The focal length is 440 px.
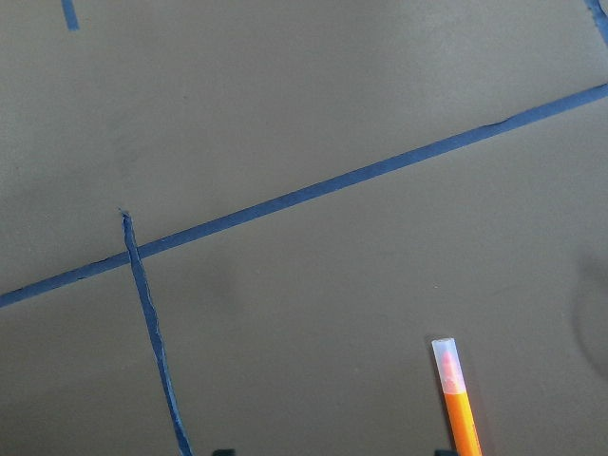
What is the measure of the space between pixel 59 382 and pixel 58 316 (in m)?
0.051

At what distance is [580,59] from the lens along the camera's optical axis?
331mm

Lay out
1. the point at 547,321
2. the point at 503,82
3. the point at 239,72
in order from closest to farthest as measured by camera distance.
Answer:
the point at 547,321 < the point at 503,82 < the point at 239,72

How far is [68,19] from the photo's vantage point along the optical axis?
1.267 feet

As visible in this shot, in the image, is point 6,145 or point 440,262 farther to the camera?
point 6,145

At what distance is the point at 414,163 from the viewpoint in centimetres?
33.7

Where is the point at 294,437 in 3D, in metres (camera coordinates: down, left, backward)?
(0.152, 0.008, -0.324)

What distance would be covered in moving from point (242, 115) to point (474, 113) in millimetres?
181

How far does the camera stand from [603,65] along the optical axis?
329mm

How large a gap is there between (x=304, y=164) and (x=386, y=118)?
7.3cm

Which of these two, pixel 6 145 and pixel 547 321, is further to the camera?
pixel 6 145

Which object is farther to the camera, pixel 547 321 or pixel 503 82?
pixel 503 82

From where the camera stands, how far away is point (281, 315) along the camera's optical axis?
336 millimetres

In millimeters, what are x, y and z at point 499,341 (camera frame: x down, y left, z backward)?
(79, -139, -316)

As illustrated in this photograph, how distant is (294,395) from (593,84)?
1.055 ft

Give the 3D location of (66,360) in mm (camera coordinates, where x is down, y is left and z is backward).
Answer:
(103, 190, -351)

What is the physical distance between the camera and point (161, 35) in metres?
0.374

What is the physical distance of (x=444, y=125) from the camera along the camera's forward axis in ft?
1.108

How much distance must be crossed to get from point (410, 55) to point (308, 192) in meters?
0.135

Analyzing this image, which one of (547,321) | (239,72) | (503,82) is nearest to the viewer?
(547,321)

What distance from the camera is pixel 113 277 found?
0.354m

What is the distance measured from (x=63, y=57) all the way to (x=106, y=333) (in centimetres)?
24.1

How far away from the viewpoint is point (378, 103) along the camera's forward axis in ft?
1.134
